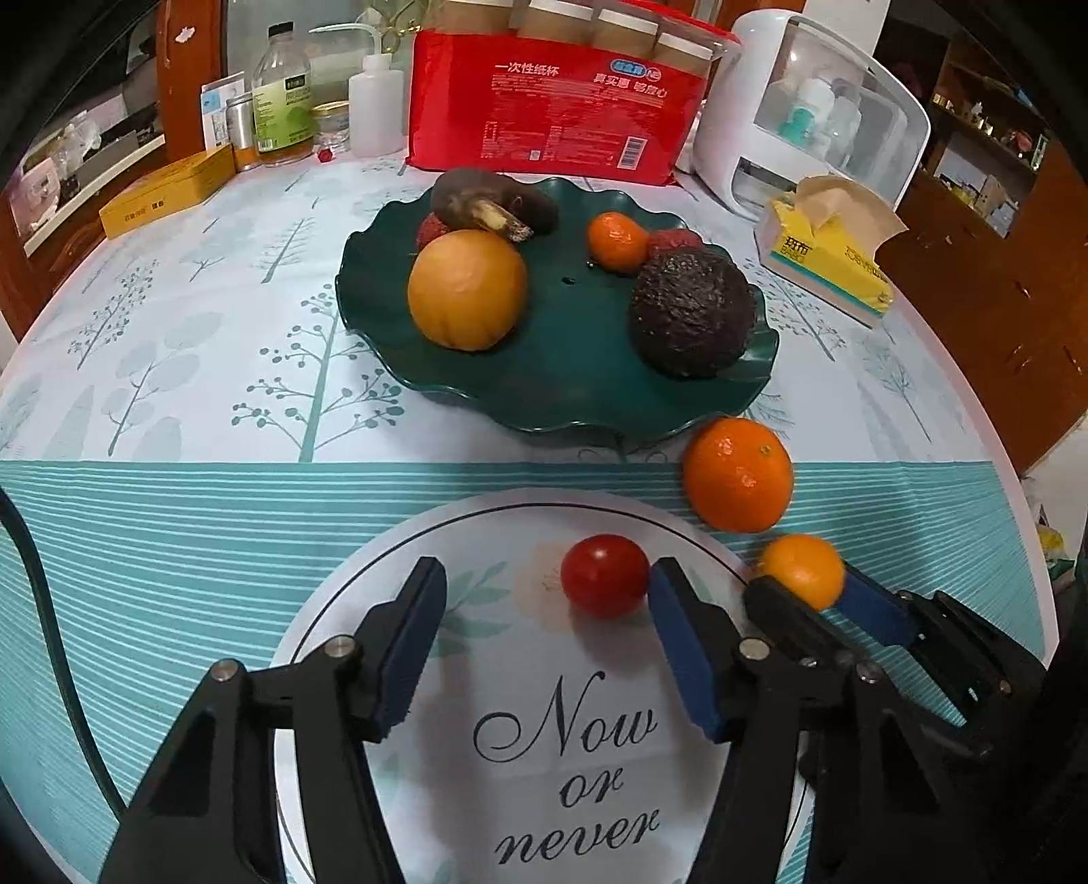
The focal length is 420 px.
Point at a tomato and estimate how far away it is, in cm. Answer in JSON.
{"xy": [604, 576], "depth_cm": 11.7}
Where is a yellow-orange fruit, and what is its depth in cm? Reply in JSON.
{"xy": [466, 290], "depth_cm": 15.1}
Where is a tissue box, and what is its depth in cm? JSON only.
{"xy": [827, 261], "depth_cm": 27.3}
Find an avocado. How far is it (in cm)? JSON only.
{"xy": [693, 309], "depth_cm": 15.6}
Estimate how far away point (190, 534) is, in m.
0.12
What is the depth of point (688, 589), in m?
0.10
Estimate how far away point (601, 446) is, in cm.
17.1
